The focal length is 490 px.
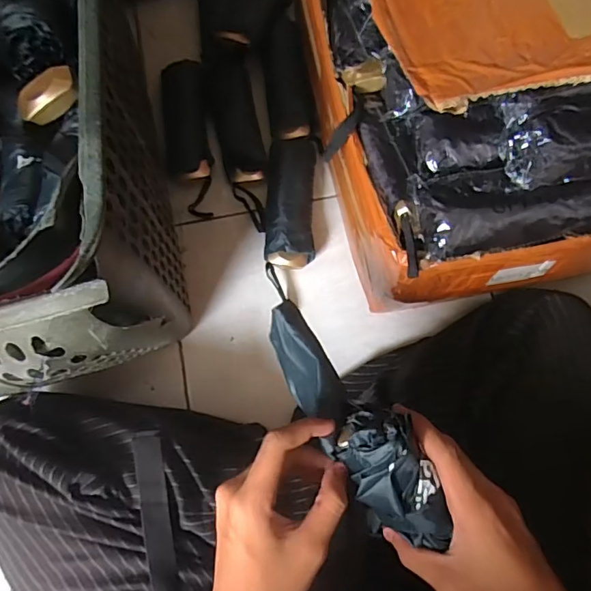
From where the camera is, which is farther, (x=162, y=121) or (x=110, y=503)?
(x=162, y=121)

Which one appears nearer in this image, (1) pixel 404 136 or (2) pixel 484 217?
(2) pixel 484 217

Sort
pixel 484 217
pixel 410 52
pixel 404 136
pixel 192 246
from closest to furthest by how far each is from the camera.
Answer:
pixel 410 52 → pixel 484 217 → pixel 404 136 → pixel 192 246

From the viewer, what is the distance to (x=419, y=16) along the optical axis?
1.133 feet

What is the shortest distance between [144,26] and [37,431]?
589mm

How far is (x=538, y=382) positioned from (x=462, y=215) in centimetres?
18.4

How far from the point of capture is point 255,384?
613 mm

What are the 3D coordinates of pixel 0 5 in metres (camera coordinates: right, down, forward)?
(-0.227, -0.223, 0.377)

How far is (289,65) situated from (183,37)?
172 millimetres

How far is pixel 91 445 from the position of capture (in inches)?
17.95

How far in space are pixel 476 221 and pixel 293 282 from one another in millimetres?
270

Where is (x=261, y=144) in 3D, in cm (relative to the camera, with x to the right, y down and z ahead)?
(-4.5, -20.1, 65.4)

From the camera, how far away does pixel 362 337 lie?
0.607 meters

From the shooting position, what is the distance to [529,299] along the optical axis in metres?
0.494

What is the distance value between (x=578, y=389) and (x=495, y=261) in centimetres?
15.7

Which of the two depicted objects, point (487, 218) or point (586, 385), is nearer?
point (487, 218)

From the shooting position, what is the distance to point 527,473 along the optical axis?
0.439 m

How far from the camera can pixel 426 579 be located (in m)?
0.315

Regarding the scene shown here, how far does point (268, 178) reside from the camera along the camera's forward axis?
0.641 metres

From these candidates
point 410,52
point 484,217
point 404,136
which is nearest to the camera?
point 410,52

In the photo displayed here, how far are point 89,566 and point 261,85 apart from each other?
59.5 cm

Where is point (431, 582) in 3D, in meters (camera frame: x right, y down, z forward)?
(0.086, 0.182, 0.312)

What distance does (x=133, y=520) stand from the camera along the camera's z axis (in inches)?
17.47
